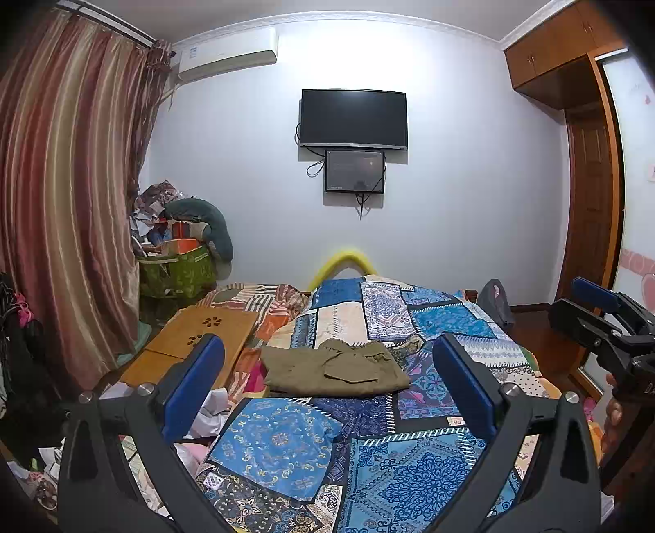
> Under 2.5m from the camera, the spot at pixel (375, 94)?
Yep
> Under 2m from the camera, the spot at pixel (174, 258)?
Yep
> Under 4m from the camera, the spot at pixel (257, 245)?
Yep
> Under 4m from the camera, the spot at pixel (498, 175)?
Yep
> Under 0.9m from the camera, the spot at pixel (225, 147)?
Nope
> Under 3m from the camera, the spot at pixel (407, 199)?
Yep
